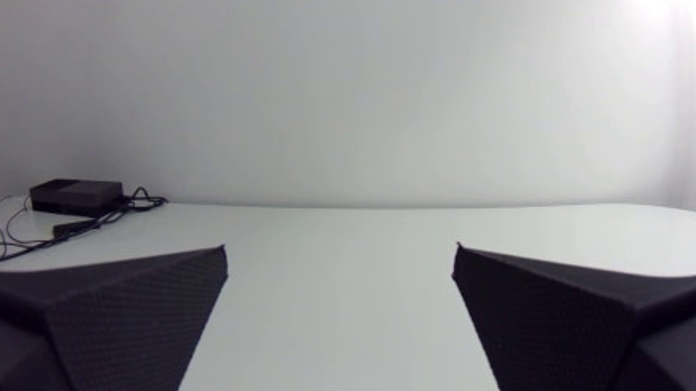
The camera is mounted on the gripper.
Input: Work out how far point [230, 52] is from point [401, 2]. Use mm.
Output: That's roughly 378 millimetres.
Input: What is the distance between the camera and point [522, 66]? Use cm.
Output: 72.4 centimetres.
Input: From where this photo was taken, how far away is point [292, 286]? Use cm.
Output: About 47.4 centimetres.
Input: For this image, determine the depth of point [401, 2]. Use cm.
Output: I'd estimate 67.8 centimetres.
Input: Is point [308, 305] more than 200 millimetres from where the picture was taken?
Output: Yes.
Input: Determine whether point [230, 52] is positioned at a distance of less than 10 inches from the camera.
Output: No.
